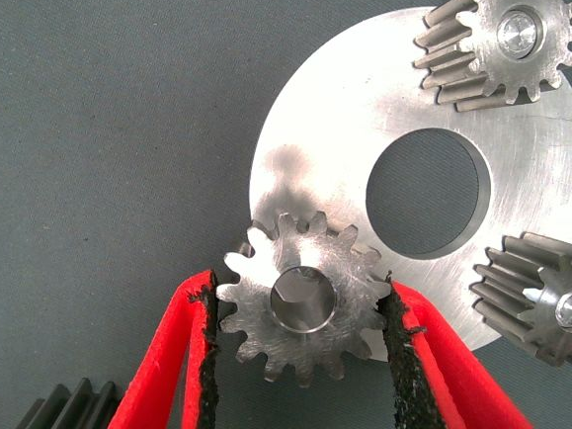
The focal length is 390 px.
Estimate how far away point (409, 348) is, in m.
0.07
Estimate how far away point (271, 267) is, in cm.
8.7
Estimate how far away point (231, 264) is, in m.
0.09
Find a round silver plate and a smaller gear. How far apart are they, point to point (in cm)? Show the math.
Round silver plate: at (335, 152), depth ≈ 14.3 cm
Smaller gear: at (304, 296), depth ≈ 9.4 cm
Gap across the image ≈ 4.4 cm
Depth gap = 14.3 - 9.4 = 4.9 cm
Distance = √(gap across the image² + depth gap²) = √(4.4² + 4.9²) = 6.6 cm
